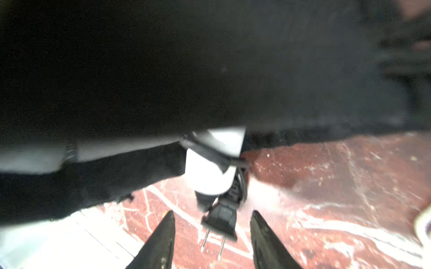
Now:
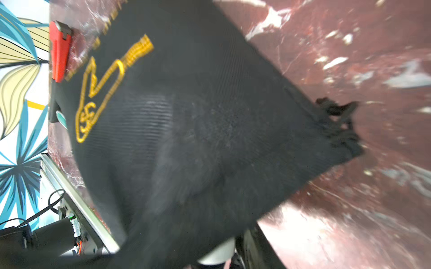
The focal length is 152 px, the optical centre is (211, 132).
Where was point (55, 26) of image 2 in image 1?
out of view
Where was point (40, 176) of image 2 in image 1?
out of view
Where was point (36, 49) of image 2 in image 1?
out of view
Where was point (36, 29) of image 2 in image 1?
out of view
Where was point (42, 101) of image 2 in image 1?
out of view
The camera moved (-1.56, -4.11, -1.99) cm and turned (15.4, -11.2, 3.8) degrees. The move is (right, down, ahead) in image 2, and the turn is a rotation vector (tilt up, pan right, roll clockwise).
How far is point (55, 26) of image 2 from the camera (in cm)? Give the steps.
Match in image 1: out of view, so can't triangulate
Depth by eye ~ 30.9 cm
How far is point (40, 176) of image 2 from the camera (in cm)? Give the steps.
Match in image 1: out of view, so can't triangulate
Depth by eye ~ 50.3 cm
